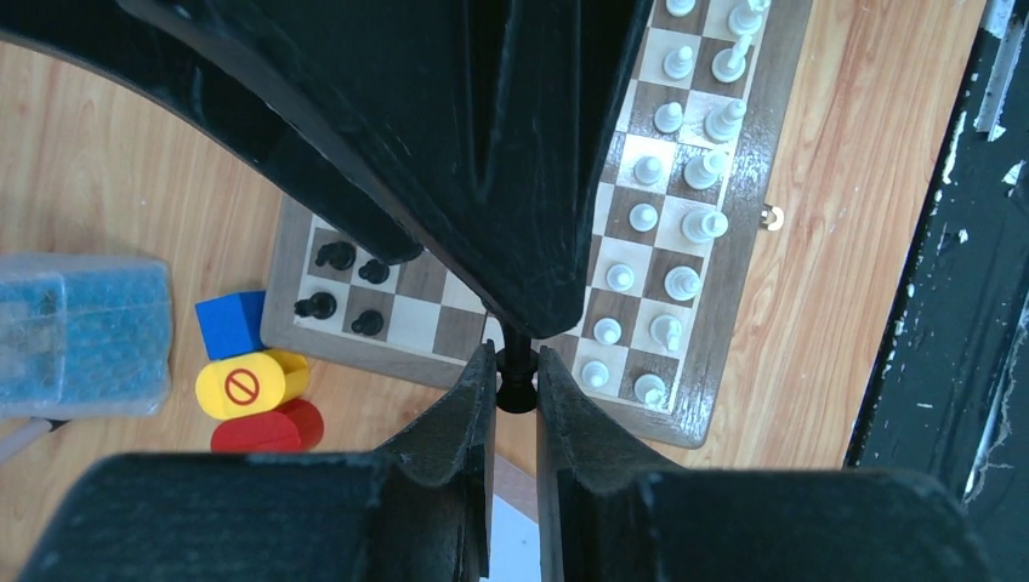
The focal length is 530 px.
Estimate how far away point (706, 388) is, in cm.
30.8
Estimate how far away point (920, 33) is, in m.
0.308
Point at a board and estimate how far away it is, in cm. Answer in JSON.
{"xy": [437, 326], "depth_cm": 32.3}
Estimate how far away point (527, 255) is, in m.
0.092
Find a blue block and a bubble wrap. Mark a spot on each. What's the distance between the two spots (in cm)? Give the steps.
Blue block: at (226, 314), depth ≈ 33.1 cm
Bubble wrap: at (84, 303), depth ≈ 30.9 cm
Offset across the image ≈ 7.3 cm
Depth offset = 33.1 - 30.9 = 2.2 cm
Total distance = √(offset across the image² + depth offset²) = √(7.3² + 2.2²) = 7.6 cm
